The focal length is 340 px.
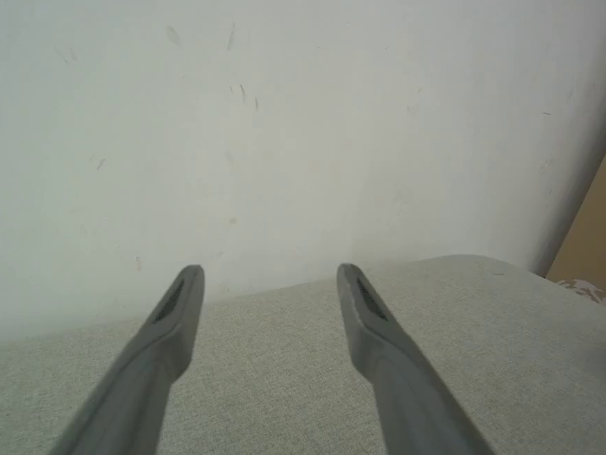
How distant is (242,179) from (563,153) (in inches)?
31.04

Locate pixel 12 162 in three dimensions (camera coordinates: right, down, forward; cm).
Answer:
(-29.8, -6.8, 33.2)

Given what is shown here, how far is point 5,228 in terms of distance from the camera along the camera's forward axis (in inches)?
13.71

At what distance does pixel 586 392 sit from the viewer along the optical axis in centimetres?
27.6

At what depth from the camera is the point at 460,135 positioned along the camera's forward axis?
63.2 centimetres

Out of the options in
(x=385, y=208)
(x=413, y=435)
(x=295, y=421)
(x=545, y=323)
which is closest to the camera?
(x=413, y=435)

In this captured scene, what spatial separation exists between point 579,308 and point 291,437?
429 millimetres

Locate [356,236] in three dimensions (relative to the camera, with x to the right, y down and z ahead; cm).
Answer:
(9.3, 1.7, 60.3)

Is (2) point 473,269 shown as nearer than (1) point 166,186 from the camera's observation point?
No

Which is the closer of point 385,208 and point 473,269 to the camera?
point 473,269

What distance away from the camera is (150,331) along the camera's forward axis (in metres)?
0.075

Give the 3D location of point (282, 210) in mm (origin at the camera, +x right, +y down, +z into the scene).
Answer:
(-30, -25, 510)

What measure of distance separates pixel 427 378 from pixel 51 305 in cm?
47.7

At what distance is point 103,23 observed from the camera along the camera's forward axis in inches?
12.94

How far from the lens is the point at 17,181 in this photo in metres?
0.339

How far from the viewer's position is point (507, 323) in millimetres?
364

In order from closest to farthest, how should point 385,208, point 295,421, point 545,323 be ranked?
point 295,421, point 545,323, point 385,208

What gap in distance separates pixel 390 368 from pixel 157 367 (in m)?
0.050

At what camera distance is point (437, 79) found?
0.560m

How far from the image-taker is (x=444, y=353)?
0.298m

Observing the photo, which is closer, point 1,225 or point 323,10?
point 1,225

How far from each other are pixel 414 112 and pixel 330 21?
201mm

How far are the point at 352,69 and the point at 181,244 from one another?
33.2 centimetres
